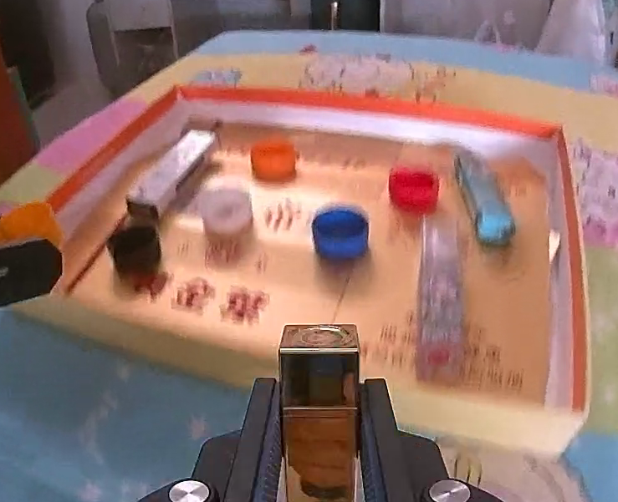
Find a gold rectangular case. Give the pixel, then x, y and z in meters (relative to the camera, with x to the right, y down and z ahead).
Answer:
(319, 437), at (0.002, 0.042, 0.110)

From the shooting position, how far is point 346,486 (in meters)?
0.115

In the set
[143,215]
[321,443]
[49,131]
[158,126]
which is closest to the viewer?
[321,443]

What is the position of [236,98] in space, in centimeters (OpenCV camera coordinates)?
(-5.7, -11.9, 38.8)

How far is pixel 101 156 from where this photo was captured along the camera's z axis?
12.97 inches

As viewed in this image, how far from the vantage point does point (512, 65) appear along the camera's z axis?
0.493 m

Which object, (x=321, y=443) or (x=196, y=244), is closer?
(x=321, y=443)

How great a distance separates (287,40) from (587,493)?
0.558m

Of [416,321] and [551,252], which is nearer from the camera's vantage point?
[416,321]

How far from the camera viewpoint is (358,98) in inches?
13.99

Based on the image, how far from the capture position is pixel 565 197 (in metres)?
0.269

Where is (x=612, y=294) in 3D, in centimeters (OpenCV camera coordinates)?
(16.2, 2.3, 24.2)

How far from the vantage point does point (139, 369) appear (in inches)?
8.90

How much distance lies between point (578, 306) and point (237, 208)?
0.189 meters

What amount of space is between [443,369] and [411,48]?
42.8 centimetres

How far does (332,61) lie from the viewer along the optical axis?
0.503 m

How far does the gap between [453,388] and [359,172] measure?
168 mm

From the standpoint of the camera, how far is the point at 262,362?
0.196m
